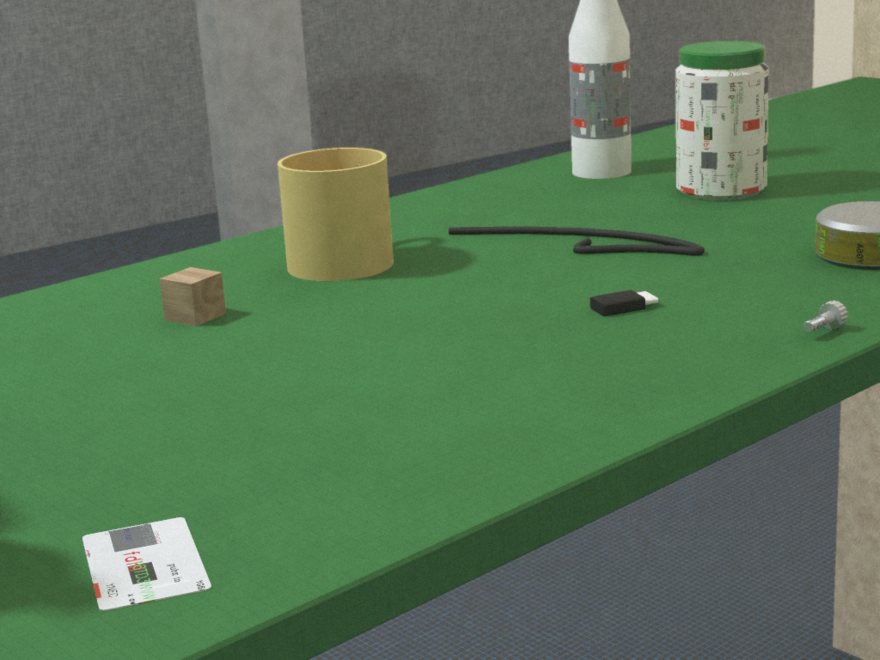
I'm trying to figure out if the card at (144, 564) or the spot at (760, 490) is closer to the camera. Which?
The card at (144, 564).
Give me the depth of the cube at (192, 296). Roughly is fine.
1.1 m.
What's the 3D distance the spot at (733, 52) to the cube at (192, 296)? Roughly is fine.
0.5 m.
